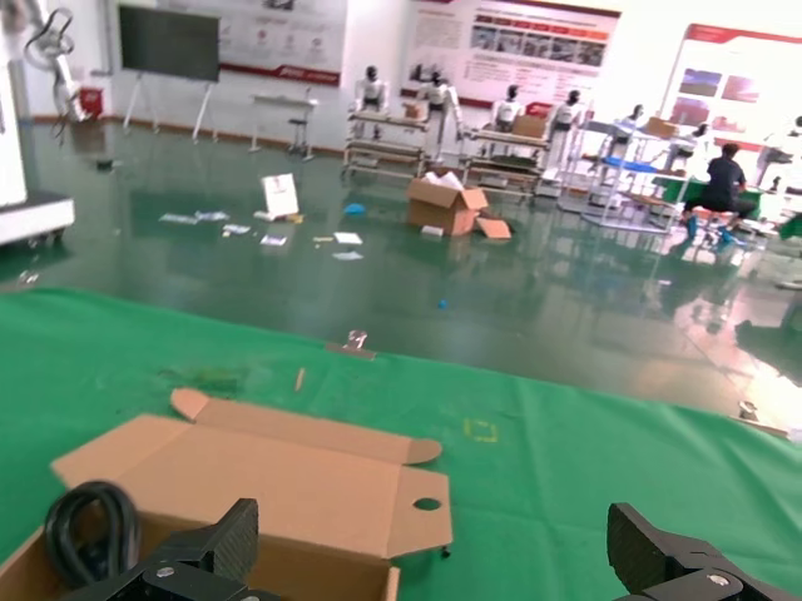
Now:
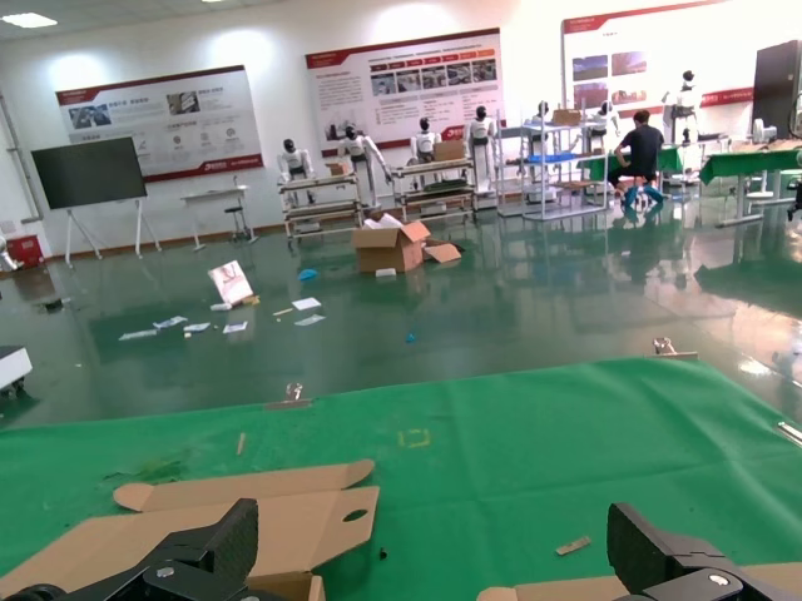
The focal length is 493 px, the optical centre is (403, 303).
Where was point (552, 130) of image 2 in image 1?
[639, 137]
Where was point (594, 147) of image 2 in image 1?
[676, 167]
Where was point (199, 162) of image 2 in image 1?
[278, 63]
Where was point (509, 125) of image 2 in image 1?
[597, 119]
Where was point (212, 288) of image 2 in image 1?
[259, 194]
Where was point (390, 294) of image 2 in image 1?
[430, 254]
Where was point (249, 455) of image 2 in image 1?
[308, 395]
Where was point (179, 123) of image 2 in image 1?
[269, 18]
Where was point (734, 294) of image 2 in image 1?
[773, 360]
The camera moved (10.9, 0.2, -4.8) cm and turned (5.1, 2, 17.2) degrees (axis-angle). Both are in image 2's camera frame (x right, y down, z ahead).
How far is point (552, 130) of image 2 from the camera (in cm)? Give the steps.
In image 1: (639, 137)
Lens distortion: small
With the camera's turn undone = (639, 137) rotated by (-5.1, -2, -17.2) degrees = (561, 129)
Shift in x = 561 − 552 = 9 px, too small to triangulate
Depth by eye ≈ 619.6 cm
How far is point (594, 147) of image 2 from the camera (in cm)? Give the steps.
In image 1: (676, 167)
Lens distortion: small
With the camera's turn undone = (676, 167) rotated by (-5.1, -2, -17.2) degrees = (604, 146)
Shift in x = 604 − 594 = 10 px
Pixels from centre = 604 − 403 = 201 px
Depth = (focal length × move right − pixels from centre × move ahead) / shift = (493 × 10.9 − 201 × (-4.8)) / 10 = (5373.7 − (-964.8)) / 10 = 6338.5 / 10 = 633.9 cm
